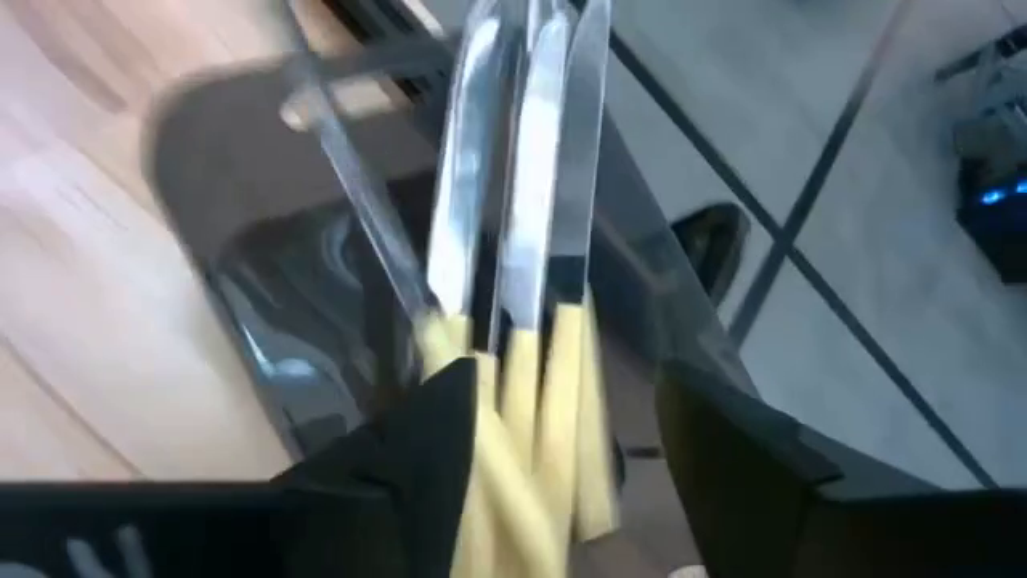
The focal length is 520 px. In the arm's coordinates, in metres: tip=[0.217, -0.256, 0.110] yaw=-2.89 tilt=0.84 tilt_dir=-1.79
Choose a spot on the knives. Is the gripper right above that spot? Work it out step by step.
Knives: at (514, 320)
Spot straight below the gripper: (419, 430)
Error right in the image ≈ 0.014 m
Error up in the image ≈ 0.031 m
Image right, in the arm's axes = (cos(yaw), sin(yaw)) = (cos(-2.89), sin(-2.89)) = (-0.969, -0.249)
Image up, in the arm's axes = (-sin(yaw), cos(yaw)) = (0.249, -0.969)
Move = error right · image right + error up · image up = 0.014 · (-0.969, -0.249) + 0.031 · (0.249, -0.969) = (-0.006, -0.034) m
Goal = tip + move = (0.217, -0.256) + (-0.006, -0.034) = (0.211, -0.290) m
Length of the move = √((-0.006)² + (-0.034)²) = 0.035 m
Lined up (within 0.02 m)? 0.035 ≥ 0.02, so no
